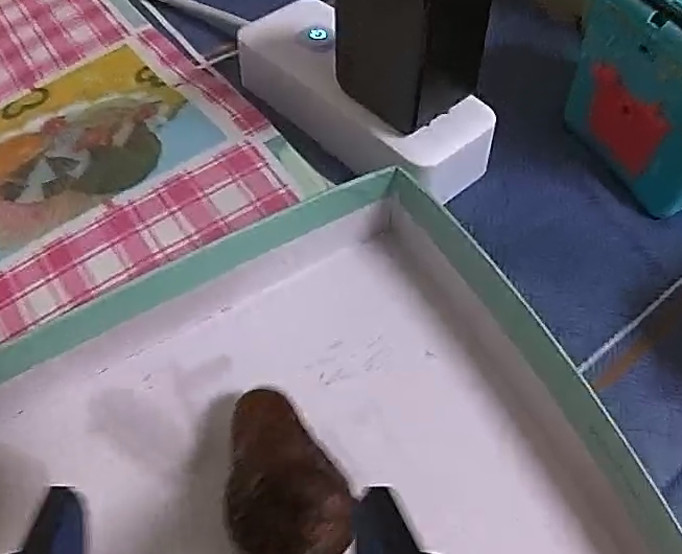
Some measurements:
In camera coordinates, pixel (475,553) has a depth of 16.7 cm.
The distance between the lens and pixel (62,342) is 17.9 cm.
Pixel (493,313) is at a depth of 19.2 cm.
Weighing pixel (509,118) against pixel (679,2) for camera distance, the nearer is pixel (679,2).
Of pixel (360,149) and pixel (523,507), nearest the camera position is pixel (523,507).
